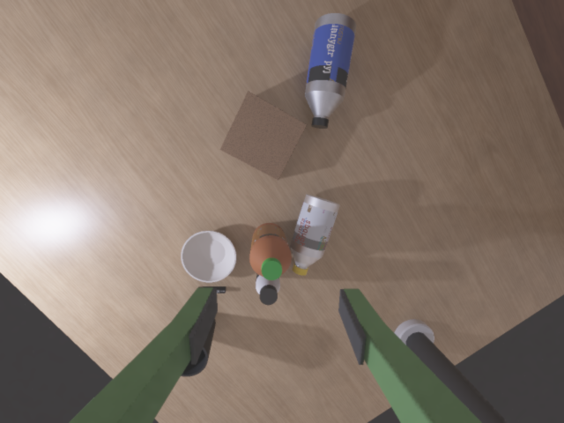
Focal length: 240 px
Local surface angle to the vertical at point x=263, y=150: 90 deg
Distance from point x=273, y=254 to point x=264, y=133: 210 mm
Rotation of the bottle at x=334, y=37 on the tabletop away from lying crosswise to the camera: 82 deg
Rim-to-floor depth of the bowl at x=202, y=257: 27 mm
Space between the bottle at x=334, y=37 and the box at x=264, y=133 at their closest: 10 mm
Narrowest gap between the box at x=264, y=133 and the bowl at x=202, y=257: 142 mm
